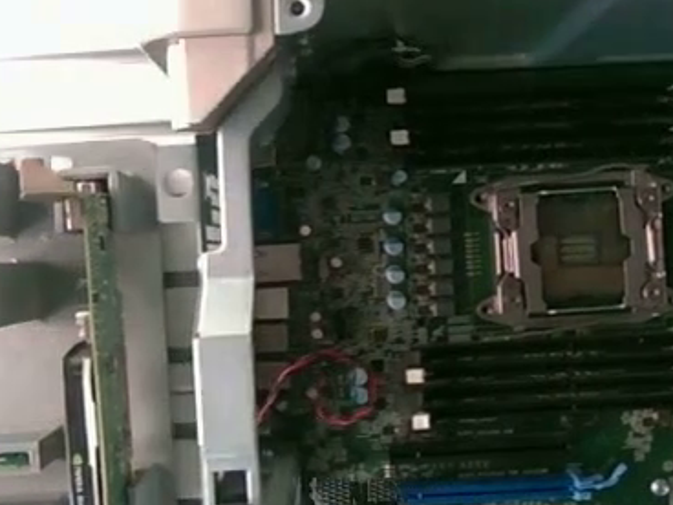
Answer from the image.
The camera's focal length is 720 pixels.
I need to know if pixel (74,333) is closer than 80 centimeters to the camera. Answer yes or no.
Yes

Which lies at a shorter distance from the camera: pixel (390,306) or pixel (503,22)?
Pixel (503,22) is closest.

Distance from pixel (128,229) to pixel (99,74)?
I get 8.5 centimeters.

